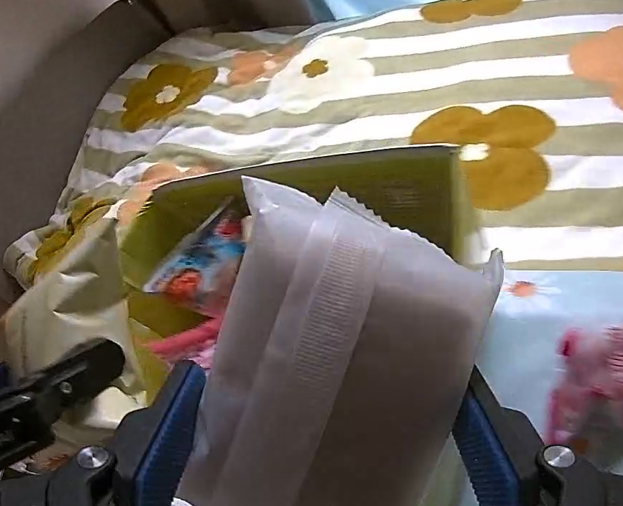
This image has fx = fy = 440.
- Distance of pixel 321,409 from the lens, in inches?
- Roughly 4.0 in.
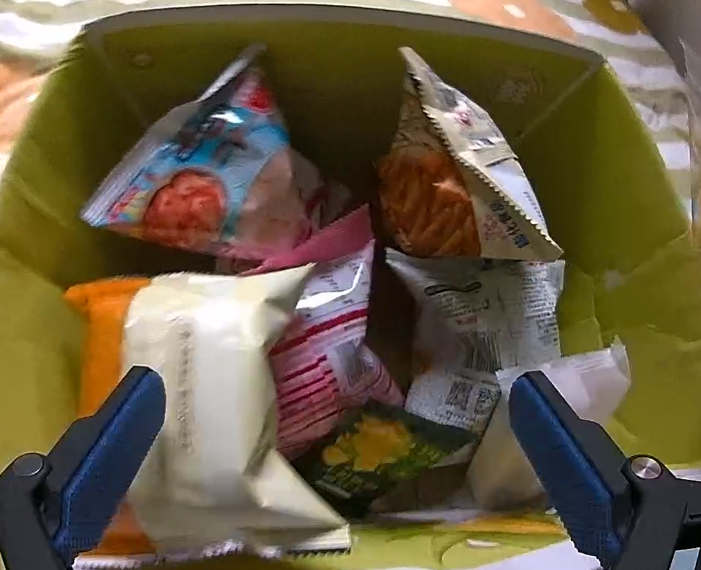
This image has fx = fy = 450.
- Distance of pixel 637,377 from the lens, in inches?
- Roughly 8.4 in.
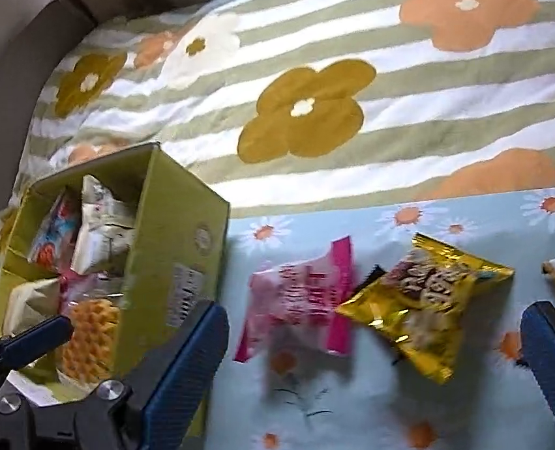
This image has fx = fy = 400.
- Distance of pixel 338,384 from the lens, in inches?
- Roughly 12.0 in.
